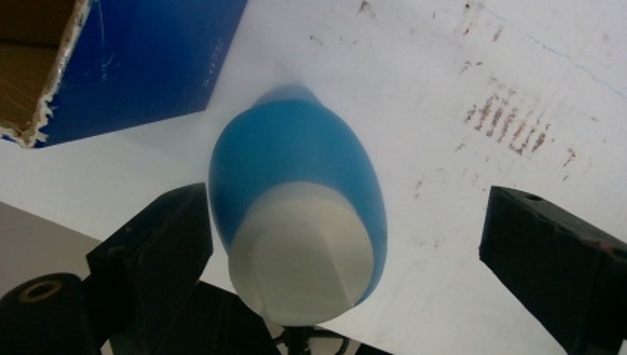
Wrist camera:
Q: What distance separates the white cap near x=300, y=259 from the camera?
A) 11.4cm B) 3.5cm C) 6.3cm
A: C
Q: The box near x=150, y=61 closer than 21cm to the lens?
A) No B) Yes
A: B
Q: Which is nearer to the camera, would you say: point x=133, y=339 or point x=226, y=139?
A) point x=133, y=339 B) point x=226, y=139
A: A
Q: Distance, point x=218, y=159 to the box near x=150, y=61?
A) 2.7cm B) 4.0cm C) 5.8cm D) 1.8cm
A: C
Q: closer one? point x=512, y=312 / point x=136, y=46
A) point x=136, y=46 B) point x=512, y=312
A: A
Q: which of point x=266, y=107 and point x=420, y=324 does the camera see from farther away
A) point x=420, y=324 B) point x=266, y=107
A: A
